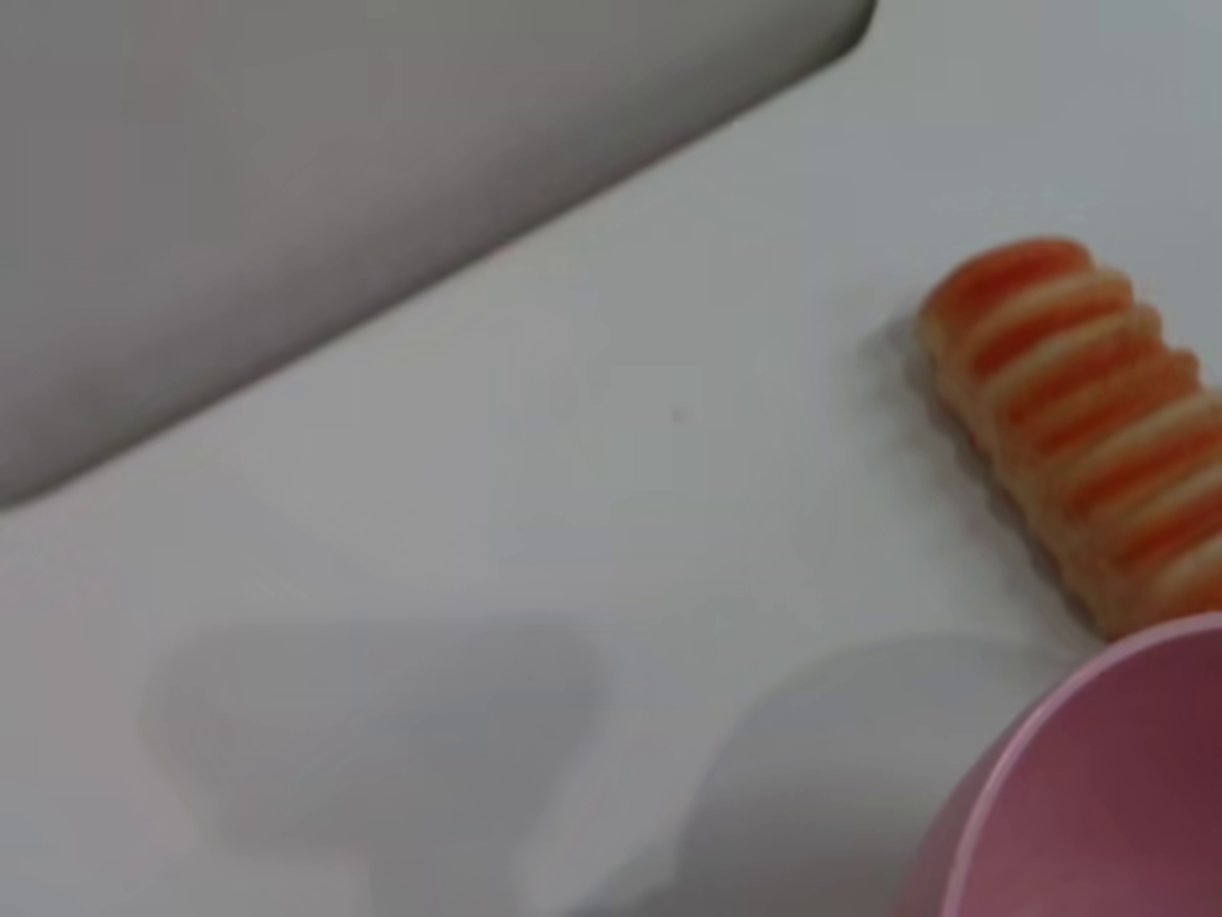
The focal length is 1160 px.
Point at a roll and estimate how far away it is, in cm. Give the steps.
Location: (1087, 428)
Endpoints: (1007, 494), (1197, 366)
Size in the image = √((1197 − 1007)² + (494 − 366)²) = 229 px
True size ≈ 5.7 cm
Depth = focal length × true size / size in the image = 1160 × 5.7 / 229 = 28.9 cm
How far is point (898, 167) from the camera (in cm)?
37.8
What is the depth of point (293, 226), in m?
0.326
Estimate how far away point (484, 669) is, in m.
0.280
